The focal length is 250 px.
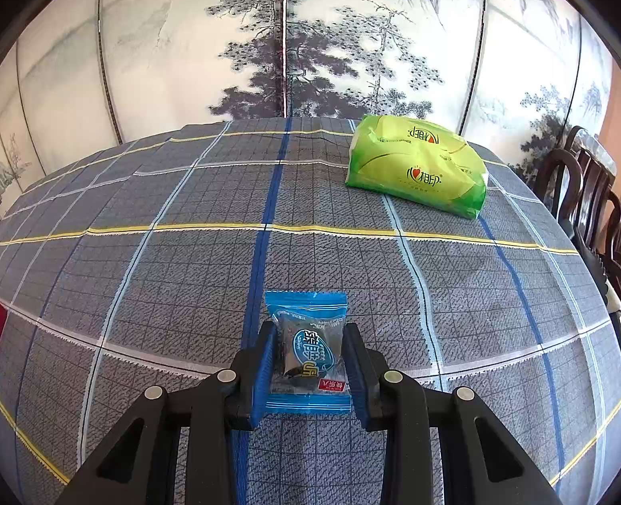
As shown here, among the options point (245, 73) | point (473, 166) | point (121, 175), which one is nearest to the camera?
point (473, 166)

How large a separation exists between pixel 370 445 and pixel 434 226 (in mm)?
174

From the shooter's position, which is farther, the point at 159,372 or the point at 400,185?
the point at 400,185

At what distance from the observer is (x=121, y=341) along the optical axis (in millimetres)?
114

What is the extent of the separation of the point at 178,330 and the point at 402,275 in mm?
145

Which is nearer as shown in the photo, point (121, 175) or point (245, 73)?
point (121, 175)

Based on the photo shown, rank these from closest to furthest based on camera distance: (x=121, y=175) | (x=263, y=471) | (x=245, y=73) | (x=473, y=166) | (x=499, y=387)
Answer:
(x=263, y=471), (x=499, y=387), (x=473, y=166), (x=121, y=175), (x=245, y=73)

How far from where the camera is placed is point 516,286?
15.1 cm

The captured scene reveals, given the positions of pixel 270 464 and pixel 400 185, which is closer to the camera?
pixel 270 464

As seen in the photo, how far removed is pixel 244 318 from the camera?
13.2 centimetres

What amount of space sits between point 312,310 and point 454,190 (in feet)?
0.55

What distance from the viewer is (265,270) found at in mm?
155

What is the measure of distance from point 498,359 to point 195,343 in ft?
0.61

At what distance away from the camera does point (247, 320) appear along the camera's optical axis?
0.13 metres

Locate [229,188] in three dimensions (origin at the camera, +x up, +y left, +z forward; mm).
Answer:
(62, 77, 222)

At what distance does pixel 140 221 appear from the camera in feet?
0.62

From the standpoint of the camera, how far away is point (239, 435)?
3.45 inches

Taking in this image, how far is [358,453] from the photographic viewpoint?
0.08 m

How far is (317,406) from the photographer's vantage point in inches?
3.73

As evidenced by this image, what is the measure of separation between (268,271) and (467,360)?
0.14 metres

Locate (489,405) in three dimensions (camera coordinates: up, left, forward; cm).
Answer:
(-8.5, -10.4, 9.3)

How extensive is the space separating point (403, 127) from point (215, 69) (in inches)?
18.29

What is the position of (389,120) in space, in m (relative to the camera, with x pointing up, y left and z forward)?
(0.126, -0.074, 0.202)
